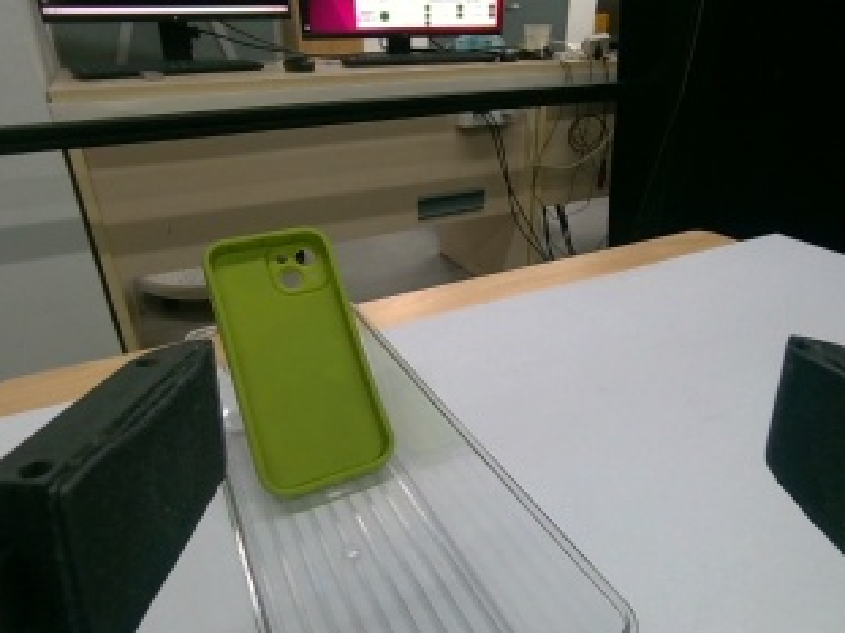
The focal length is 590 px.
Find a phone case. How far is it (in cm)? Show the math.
Pixel: (319, 436)
Edge pixels: (253, 236), (333, 481)
Size in the image = √((333 - 253)² + (481 - 236)²) = 258 px
Actual size ≈ 15.2 cm
Depth = focal length · actual size / size in the image = 590 · 15.2 / 258 = 34.8 cm
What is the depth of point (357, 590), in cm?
26.6
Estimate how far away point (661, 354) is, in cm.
44.8
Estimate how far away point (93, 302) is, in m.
1.325
